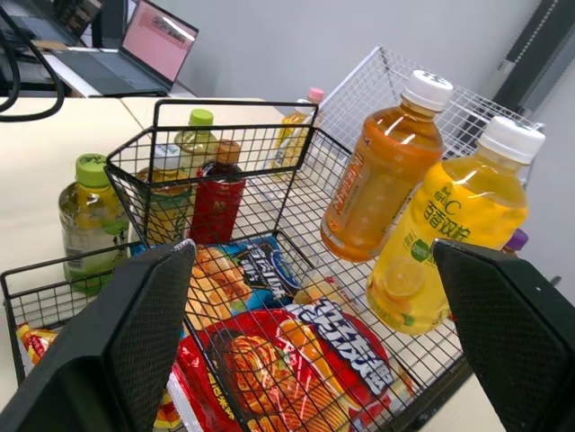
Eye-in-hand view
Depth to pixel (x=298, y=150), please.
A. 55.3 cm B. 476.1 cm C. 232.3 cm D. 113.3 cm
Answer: A
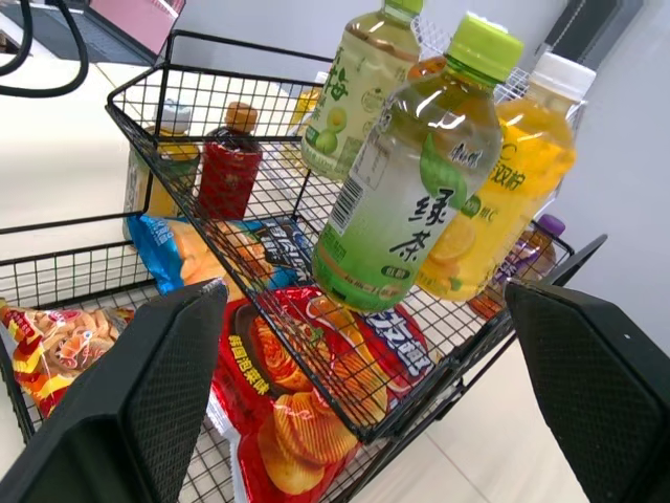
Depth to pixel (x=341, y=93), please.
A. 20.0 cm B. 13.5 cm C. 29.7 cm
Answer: C
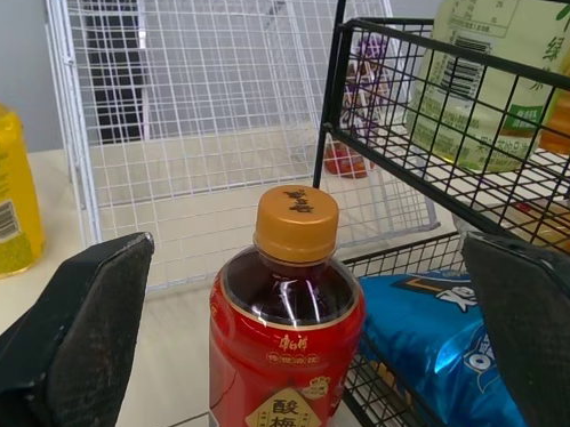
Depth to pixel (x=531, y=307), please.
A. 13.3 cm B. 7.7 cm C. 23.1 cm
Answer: B
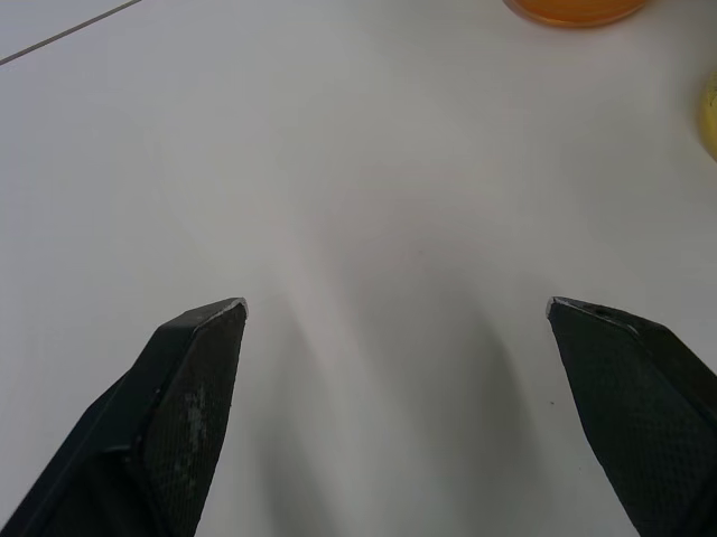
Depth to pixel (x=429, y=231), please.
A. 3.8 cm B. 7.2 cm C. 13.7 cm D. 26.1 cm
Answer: C
